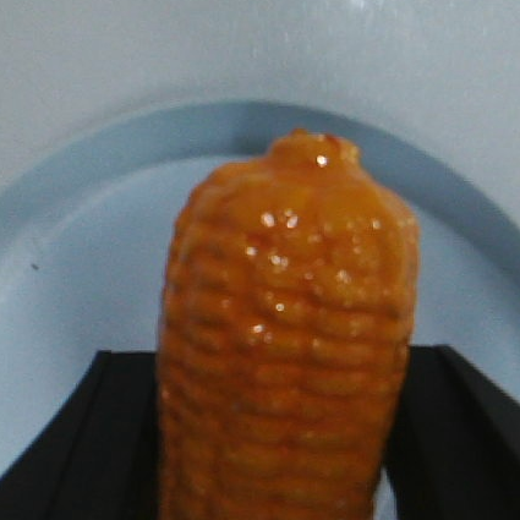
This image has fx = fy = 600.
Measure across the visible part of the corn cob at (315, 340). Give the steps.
Real size ≈ 3.9 cm
Opposite edges: (161, 329), (407, 348)
Size in pixels = √((407 - 161)² + (348 - 329)²) = 247 px
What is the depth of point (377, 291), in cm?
8.7
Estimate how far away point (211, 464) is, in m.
0.090
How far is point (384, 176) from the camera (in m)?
0.170
